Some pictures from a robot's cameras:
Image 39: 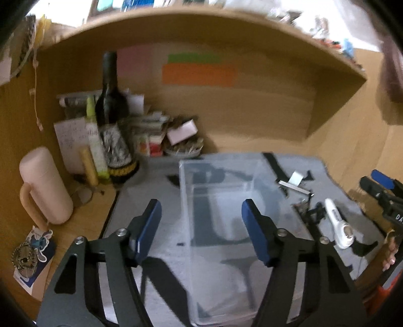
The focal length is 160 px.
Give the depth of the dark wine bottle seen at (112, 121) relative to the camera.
About 0.237 m.
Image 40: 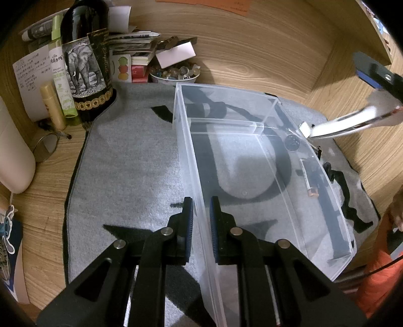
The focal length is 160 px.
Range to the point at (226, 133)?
About 0.250 m.
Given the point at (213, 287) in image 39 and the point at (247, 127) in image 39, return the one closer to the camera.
The point at (213, 287) in image 39.
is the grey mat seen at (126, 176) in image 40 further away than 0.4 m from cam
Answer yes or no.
No.
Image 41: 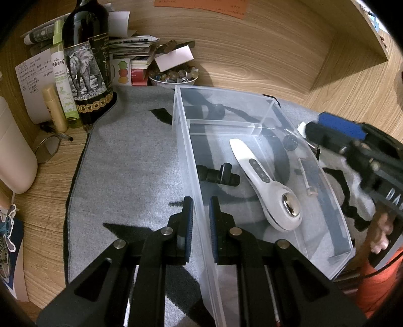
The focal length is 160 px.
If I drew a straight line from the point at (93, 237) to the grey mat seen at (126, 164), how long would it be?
About 0.105 m.
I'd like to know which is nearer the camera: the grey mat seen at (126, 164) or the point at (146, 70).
The grey mat seen at (126, 164).
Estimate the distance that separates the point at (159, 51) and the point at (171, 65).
About 0.039 m.
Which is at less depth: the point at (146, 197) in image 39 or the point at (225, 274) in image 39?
The point at (225, 274) in image 39.
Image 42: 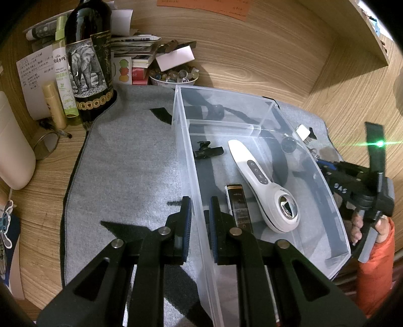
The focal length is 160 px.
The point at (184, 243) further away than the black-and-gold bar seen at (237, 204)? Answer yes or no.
No.
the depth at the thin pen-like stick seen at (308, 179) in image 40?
About 0.167 m.
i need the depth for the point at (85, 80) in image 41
About 0.142 m.
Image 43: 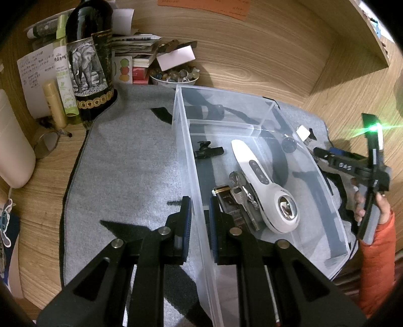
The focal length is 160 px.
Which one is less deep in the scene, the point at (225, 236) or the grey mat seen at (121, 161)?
The point at (225, 236).
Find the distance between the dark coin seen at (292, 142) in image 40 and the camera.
About 0.193 m.
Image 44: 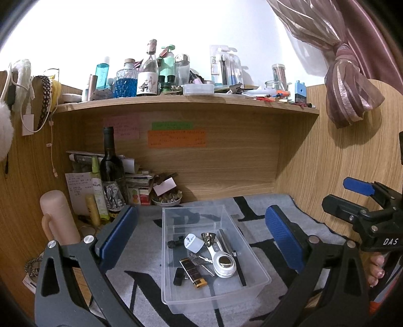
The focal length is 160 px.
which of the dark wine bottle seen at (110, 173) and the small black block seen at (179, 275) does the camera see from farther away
The dark wine bottle.
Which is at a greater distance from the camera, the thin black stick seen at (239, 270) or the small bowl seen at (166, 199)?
The small bowl.
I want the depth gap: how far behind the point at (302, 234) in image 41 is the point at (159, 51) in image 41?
About 0.069 m.
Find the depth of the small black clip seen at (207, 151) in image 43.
About 0.206 m.
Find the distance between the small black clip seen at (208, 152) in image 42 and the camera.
About 0.206 m.
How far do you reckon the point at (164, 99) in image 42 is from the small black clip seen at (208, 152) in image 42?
About 0.146 m.
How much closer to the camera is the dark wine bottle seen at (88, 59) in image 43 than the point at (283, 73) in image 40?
0.241 m.
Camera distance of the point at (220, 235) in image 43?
About 0.077 m.
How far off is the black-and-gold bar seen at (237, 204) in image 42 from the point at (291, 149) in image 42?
About 0.114 m.
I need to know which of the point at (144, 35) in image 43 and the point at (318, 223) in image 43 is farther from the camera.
The point at (144, 35) in image 43.
